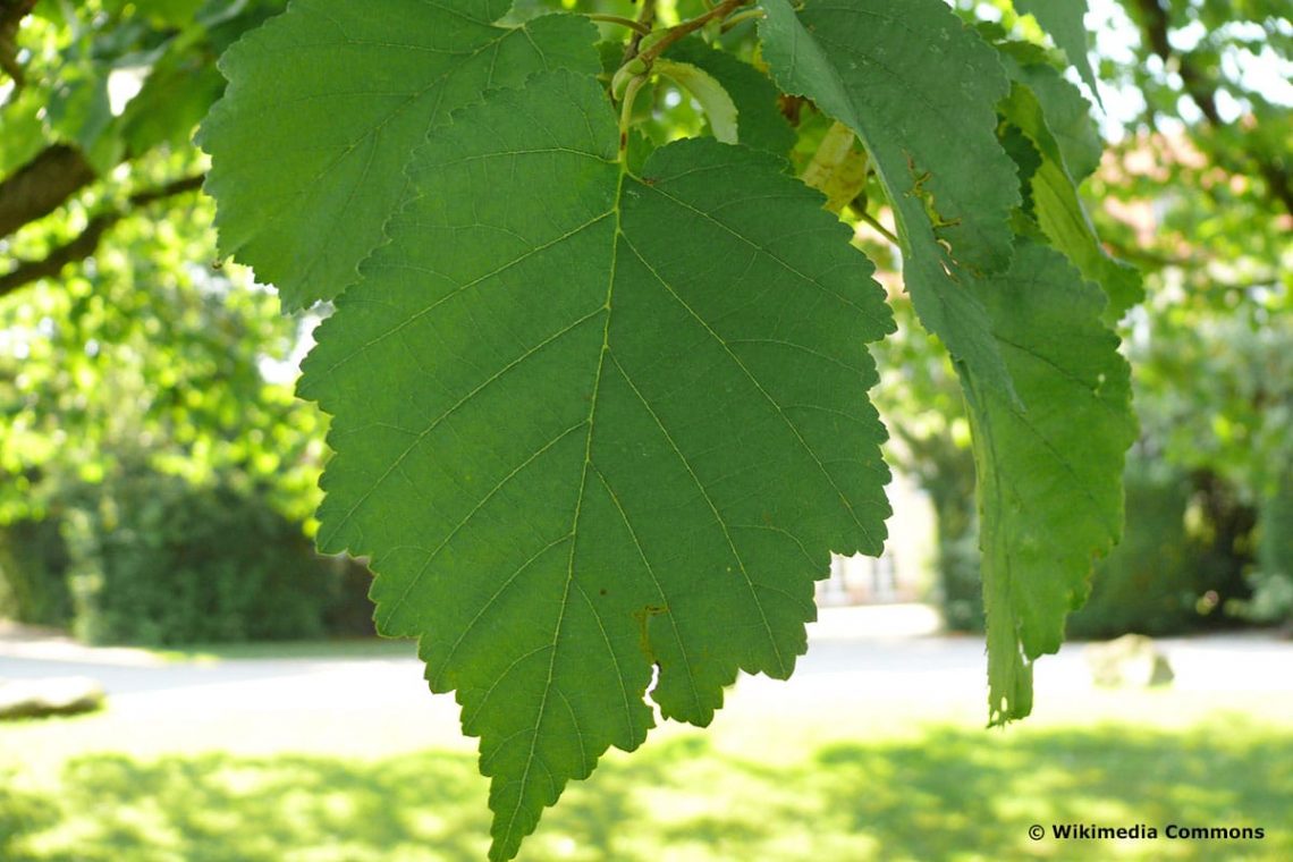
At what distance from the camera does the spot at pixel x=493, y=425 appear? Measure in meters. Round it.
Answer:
0.40 m
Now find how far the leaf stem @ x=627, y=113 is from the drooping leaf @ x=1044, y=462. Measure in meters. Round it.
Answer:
0.13 m
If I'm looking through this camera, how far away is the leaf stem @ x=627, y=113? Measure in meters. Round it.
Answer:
0.44 m
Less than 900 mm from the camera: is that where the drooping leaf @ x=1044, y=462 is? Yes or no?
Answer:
yes
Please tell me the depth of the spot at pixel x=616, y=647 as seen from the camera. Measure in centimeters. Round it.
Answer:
41 cm
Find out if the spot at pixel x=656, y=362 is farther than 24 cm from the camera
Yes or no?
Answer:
yes
